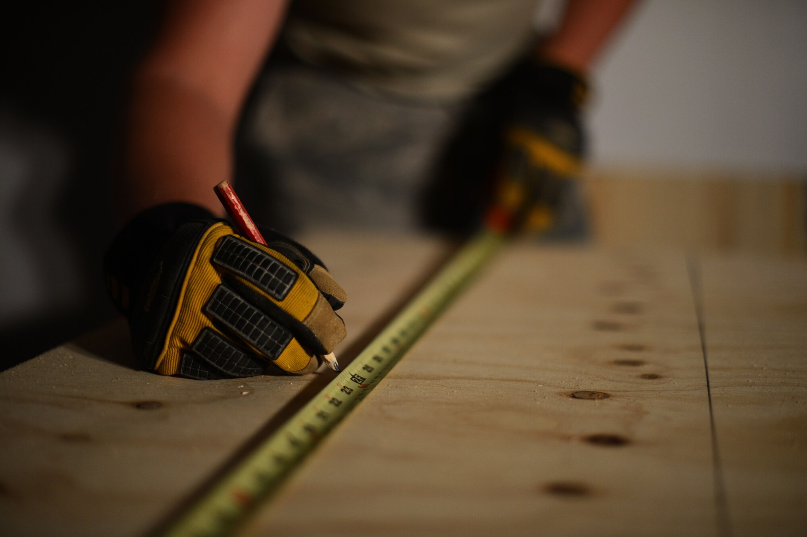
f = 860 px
**Question:** how far is the black and yellow work glove at pixel 220,297 from the red carpenter pencil at pixel 238,212 in real life
Give it in cm. Number only.
**Answer:** 5.6

**Question:** Which lies at a shorter distance from the camera: point 194,184 or the red carpenter pencil at pixel 238,212?
**Answer:** red carpenter pencil at pixel 238,212

**Question:** Work out how far the black and yellow work glove at pixel 220,297 is from the camera's viewpoint. Give it in cm. Number only.
**Answer:** 49.3

**Question:** distance point 368,417 and point 194,184
Give it in cm. Number only.
**Answer:** 23.6

**Question:** How far would I have to move to get from point 264,315 to point 477,426 in a straight line in cm? Number only.
**Answer:** 13.7

**Question:** Work out how far point 264,315 is from the camera's viewpoint. Give it in cm. Number only.
**Answer:** 49.4

**Question:** Checking: how far is point 477,426 from my camera right now in cm? Number only.
**Answer:** 46.5

**Question:** the depth at point 368,417 in cm? Number only.
**Answer:** 47.1

